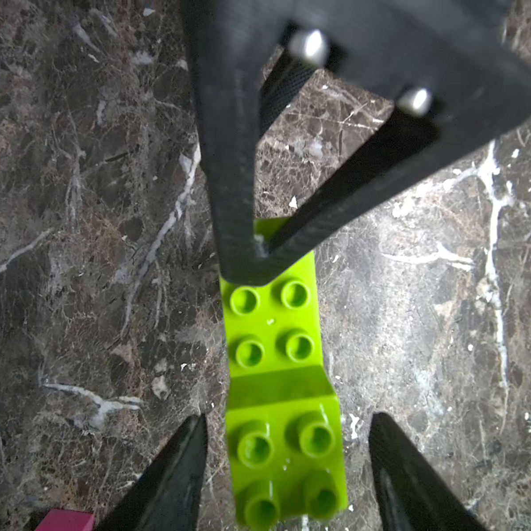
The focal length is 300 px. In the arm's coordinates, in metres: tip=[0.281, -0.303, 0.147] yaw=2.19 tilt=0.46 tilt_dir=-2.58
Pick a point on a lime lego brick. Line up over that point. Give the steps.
Lime lego brick: pixel (283, 408)
Where the gripper would land: (283, 426)
Gap right in the picture ≈ 0.000 m
Gap up in the picture ≈ 0.011 m
Picture right, in the arm's axes = (cos(yaw), sin(yaw)) = (cos(2.19), sin(2.19)) = (-0.580, 0.814)
Picture up, in the arm's axes = (-sin(yaw), cos(yaw)) = (-0.814, -0.580)
Move = gap right · picture right + gap up · picture up = 0.000 · (-0.580, 0.814) + 0.011 · (-0.814, -0.580) = (-0.009, -0.006) m
Target = tip + move = (0.281, -0.303) + (-0.009, -0.006) = (0.272, -0.309) m
Distance to move = √((-0.009)² + (-0.006)²) = 0.011 m
Lined up to begin with (within 0.02 m)? 0.011 < 0.02, so yes
